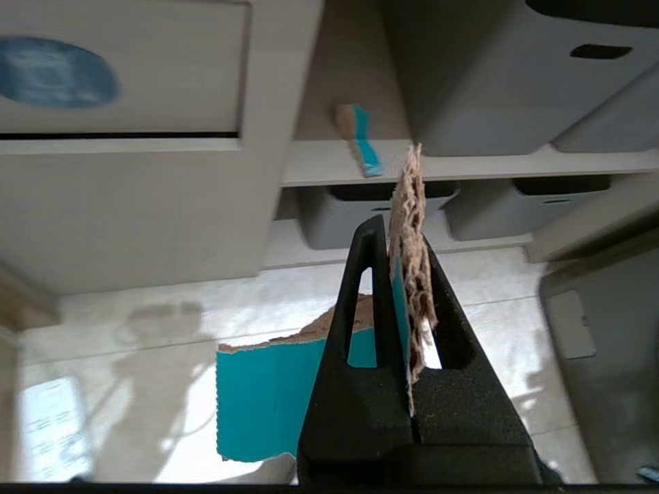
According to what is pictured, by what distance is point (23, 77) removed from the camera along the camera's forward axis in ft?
1.200

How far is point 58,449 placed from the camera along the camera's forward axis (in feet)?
2.735

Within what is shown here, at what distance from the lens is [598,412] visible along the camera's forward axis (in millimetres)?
1013

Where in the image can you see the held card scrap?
(414,274)

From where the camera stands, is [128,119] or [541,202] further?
[541,202]

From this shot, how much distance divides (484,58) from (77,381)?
918 millimetres

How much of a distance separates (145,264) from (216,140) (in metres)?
0.407

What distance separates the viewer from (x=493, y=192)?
0.923 meters

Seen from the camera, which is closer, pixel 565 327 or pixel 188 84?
pixel 188 84

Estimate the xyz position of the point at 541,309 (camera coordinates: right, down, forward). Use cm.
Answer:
(56.3, 16.5, 117.1)

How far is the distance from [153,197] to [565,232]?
937 millimetres

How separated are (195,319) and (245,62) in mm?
711

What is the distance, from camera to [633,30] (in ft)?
1.491

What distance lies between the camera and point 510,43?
46.2 cm

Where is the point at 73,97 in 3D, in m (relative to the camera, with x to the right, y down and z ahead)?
(-0.223, -0.131, 0.401)

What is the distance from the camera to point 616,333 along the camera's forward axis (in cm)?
94.9

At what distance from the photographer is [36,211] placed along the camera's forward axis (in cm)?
56.3

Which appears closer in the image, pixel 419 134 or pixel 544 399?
pixel 419 134
